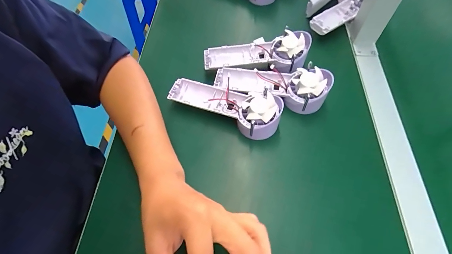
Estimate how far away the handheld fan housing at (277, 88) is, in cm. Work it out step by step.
Edges: (217, 69), (324, 102)
Actual span: about 17.4 cm
Span in pixels = sqrt((324 - 217)^2 + (102 - 69)^2) = 112 px
Focal length: about 240 px
Depth = focal length * actual span / span in pixels = 240 * 17.4 / 112 = 37.3 cm
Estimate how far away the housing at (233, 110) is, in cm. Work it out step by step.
Edges: (167, 98), (280, 119)
Actual span: about 17.3 cm
Span in pixels = sqrt((280 - 167)^2 + (119 - 98)^2) = 115 px
Depth = focal length * actual span / span in pixels = 240 * 17.3 / 115 = 36.1 cm
